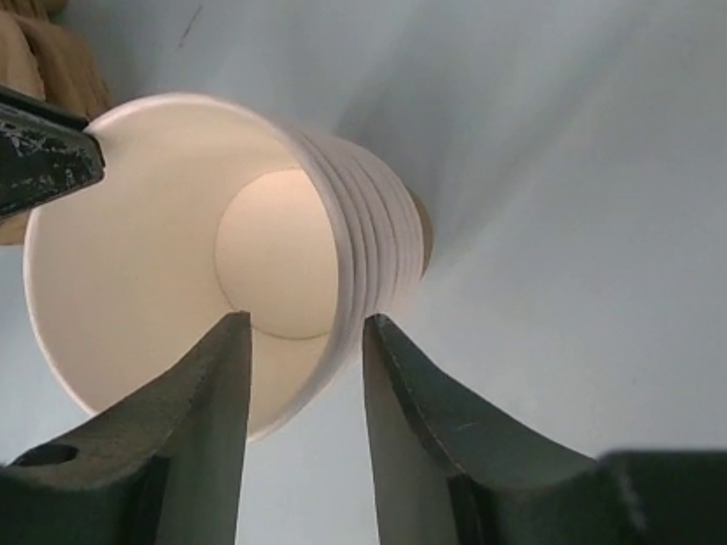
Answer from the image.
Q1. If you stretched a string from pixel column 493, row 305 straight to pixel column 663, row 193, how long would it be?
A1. approx. 9.1cm

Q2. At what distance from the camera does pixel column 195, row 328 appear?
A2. approx. 22.2cm

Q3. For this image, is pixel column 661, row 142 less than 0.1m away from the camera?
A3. no

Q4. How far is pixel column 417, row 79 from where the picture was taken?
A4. approx. 33.8cm

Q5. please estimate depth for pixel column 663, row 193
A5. approx. 31.3cm

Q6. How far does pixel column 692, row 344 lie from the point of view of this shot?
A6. approx. 31.5cm

